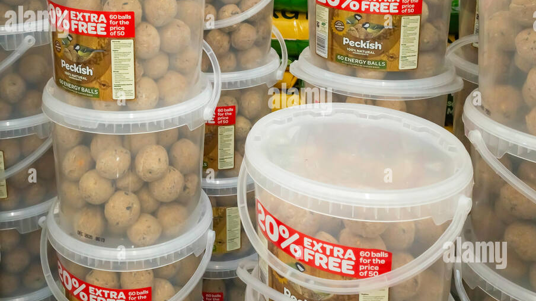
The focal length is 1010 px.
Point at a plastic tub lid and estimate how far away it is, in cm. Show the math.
Location: (364, 146)
Edges: (246, 146), (471, 177)
Apparent size = √((471 - 246)² + (177 - 146)²) = 227 px
Actual size ≈ 29.0 cm
Depth = focal length · actual size / apparent size = 1010 · 29.0 / 227 = 129.0 cm
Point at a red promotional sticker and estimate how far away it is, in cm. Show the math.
Location: (323, 250)
Edges: (258, 224), (389, 270)
Apparent size = √((389 - 258)² + (270 - 224)²) = 139 px
Actual size ≈ 15.9 cm
Depth = focal length · actual size / apparent size = 1010 · 15.9 / 139 = 115.5 cm
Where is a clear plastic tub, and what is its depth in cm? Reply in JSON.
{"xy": [356, 221], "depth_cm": 113.6}
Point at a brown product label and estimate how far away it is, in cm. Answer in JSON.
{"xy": [330, 269], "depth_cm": 115.2}
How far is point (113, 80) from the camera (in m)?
1.314
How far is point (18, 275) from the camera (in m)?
1.566
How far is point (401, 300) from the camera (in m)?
1.164
